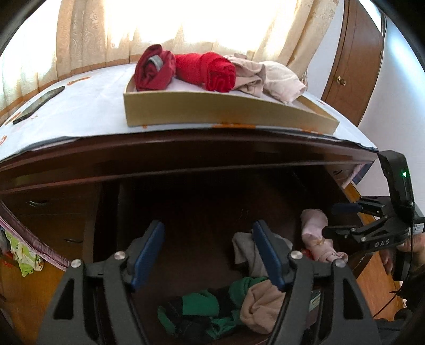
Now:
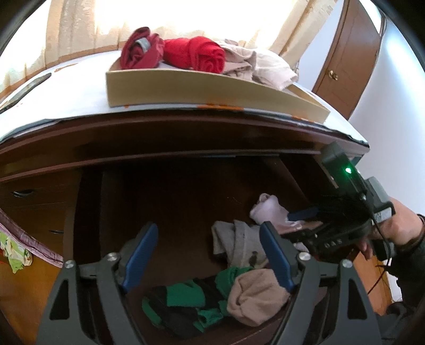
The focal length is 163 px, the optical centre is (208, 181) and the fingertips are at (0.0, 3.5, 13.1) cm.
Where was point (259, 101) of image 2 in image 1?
[270, 117]
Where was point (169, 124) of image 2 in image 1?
[186, 144]
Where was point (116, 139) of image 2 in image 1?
[135, 158]
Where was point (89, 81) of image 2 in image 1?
[105, 98]
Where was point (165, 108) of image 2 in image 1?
[182, 128]
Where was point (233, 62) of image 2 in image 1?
[244, 76]
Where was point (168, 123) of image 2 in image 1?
[185, 142]
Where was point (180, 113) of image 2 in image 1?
[196, 133]
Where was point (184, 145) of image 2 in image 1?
[200, 161]
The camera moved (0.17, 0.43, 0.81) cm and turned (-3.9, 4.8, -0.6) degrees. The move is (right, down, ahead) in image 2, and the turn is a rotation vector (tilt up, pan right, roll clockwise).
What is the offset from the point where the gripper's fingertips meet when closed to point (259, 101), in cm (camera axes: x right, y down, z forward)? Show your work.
Same point in image 1: (270, 117)
Lens distortion: too large to triangulate
Estimated depth ~ 14.2 cm
Right of the camera ~ 5.1 cm
Down from the camera ~ -8.0 cm
Offset = (right, down, depth) - fingertips = (5.1, -8.0, 14.2) - (0.0, 3.5, 13.1) = (5.1, -11.5, 1.1) cm
Would the fingertips close on that exact spot? no
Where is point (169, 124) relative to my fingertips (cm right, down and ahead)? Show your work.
Same point in image 1: (186, 144)
Lens distortion: small
With the camera's turn undone = (186, 144) rotated by (3.9, -4.8, 0.6) degrees = (172, 131)
Parallax in y = 131 - 124 = 7 px, too small to triangulate
Estimated depth ~ 11.9 cm
Right of the camera ~ -3.0 cm
Down from the camera ~ -4.4 cm
Offset = (right, down, depth) - fingertips = (-3.0, -4.4, 11.9) - (0.0, 3.5, 13.1) = (-3.0, -7.9, -1.2) cm
Would the fingertips close on that exact spot? no
